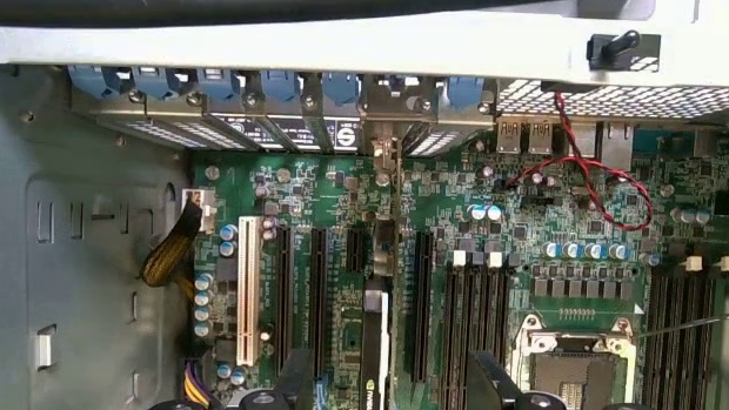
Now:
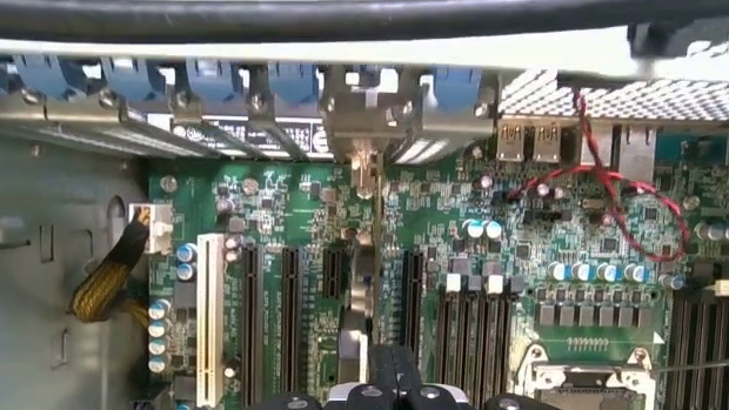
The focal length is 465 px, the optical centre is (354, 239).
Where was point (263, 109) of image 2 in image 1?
[314, 108]
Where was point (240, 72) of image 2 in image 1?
[298, 77]
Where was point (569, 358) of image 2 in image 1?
[560, 326]
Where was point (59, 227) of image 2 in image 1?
[132, 205]
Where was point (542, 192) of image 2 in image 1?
[536, 180]
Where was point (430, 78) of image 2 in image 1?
[444, 83]
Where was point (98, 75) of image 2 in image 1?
[185, 80]
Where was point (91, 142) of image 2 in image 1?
[160, 135]
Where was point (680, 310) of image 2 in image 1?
[657, 284]
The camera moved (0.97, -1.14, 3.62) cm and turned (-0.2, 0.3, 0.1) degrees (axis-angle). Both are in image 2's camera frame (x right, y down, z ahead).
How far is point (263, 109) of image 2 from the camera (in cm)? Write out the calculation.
Match in image 1: (314, 108)
Lens distortion: small
Without the rotation = (314, 108) rotated by (0.2, -0.3, -0.1) degrees = (311, 106)
Parallax in x = 311 - 263 = 48 px
Pixels from centre = 311 - 354 = -43 px
Depth = (focal length * move right - pixels from centre * move ahead) / parallax = (465 * 0.97 - (-43) * 3.62) / 48 = (451.05 - (-155.66)) / 48 = 606.71 / 48 = 12.6 cm
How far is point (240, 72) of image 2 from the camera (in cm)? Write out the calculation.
Match in image 1: (298, 77)
Lens distortion: small
Without the rotation = (298, 77) rotated by (0.2, -0.3, -0.1) degrees = (295, 75)
Parallax in x = 295 - 240 = 55 px
Pixels from centre = 295 - 354 = -59 px
Depth = (focal length * move right - pixels from centre * move ahead) / parallax = (465 * 0.97 - (-59) * 3.62) / 55 = (451.05 - (-213.58)) / 55 = 664.63 / 55 = 12.1 cm
